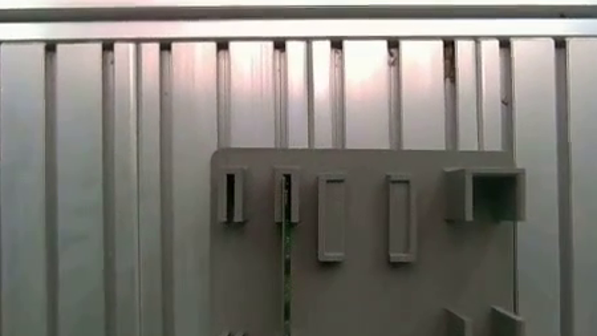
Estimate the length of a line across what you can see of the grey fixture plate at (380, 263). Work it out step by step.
Actual size ≈ 20.4 cm
Opposite edges: (213, 308), (511, 311)
Size in the image = √((511 − 213)² + (311 − 308)²) = 298 px
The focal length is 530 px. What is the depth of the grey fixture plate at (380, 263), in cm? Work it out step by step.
Distance from the camera = focal length × actual size / size in the image = 530 × 20.4 / 298 = 36.3 cm
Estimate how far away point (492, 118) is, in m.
0.369
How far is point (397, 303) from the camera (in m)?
0.357
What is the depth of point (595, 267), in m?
0.367
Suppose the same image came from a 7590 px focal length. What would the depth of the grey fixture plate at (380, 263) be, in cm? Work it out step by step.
Distance from the camera = focal length × actual size / size in the image = 7590 × 20.4 / 298 = 519.6 cm
